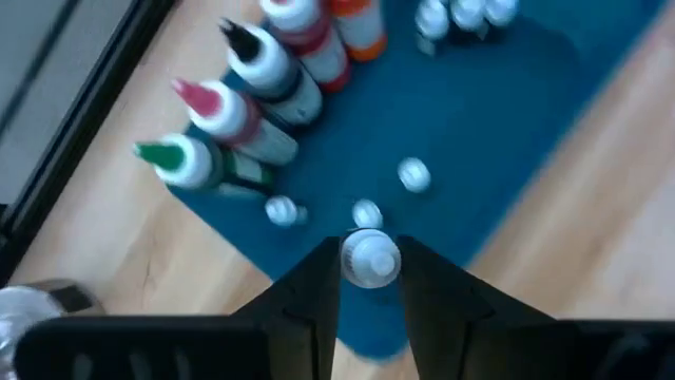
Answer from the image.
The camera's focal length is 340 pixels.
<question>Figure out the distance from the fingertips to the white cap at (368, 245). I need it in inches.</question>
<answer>0.5 inches.</answer>
